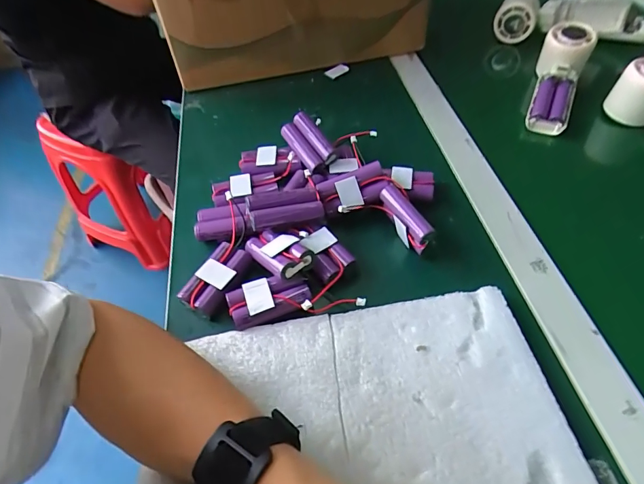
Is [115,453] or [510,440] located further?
[115,453]

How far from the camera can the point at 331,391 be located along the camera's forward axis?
292 millimetres

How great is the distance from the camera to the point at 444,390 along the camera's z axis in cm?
28.7

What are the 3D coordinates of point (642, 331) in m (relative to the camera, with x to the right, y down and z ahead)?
(0.260, 0.072, 0.332)

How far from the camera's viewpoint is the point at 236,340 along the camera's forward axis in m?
0.323

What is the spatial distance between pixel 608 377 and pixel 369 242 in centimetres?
21.0

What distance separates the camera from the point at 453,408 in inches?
11.02

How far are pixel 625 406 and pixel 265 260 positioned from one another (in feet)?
0.944

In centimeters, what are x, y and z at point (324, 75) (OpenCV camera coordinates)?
(0.3, -23.4, 57.6)

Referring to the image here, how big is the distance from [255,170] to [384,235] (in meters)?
0.155

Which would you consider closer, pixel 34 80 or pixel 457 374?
pixel 457 374

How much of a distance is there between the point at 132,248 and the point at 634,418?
122.5 centimetres

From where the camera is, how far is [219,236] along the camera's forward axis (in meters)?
0.381

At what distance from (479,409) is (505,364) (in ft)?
0.131

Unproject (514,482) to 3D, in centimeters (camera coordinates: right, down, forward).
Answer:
(11.9, 14.9, 25.3)

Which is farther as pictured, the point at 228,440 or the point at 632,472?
the point at 632,472

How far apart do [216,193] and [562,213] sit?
0.383 meters

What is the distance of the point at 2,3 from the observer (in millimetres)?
773

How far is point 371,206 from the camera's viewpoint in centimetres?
39.9

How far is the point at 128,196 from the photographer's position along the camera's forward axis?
108.2 centimetres

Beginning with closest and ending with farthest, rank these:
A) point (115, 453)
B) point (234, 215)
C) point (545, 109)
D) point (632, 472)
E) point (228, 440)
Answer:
1. point (228, 440)
2. point (632, 472)
3. point (234, 215)
4. point (115, 453)
5. point (545, 109)

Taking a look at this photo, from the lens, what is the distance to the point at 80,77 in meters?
0.908

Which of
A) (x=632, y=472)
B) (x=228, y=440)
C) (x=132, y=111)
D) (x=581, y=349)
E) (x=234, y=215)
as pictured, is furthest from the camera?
(x=132, y=111)
